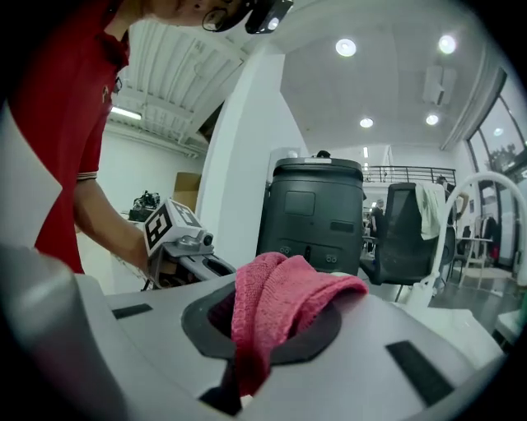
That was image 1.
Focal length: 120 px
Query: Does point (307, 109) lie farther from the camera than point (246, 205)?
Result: Yep.
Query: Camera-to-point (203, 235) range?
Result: Approx. 0.2 metres.
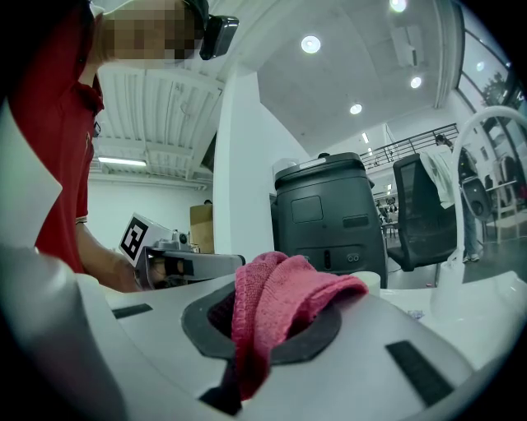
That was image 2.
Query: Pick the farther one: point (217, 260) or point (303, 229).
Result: Point (303, 229).
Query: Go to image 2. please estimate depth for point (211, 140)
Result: Approx. 2.1 metres.
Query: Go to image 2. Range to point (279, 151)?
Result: Approx. 2.4 metres.
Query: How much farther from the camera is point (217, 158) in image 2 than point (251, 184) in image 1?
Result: 0.1 metres.
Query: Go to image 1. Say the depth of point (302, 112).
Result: Approx. 3.6 metres.
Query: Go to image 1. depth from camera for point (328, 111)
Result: Approx. 3.3 metres.
